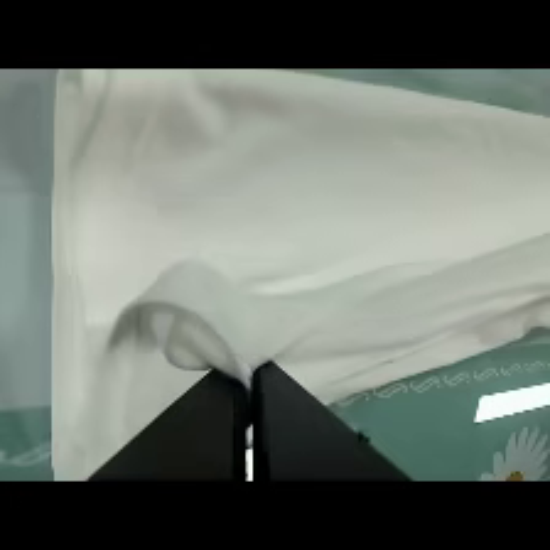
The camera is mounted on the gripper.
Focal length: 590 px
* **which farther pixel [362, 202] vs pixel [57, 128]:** pixel [362, 202]
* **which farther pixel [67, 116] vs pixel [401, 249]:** pixel [401, 249]
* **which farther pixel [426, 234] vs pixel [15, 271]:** pixel [426, 234]
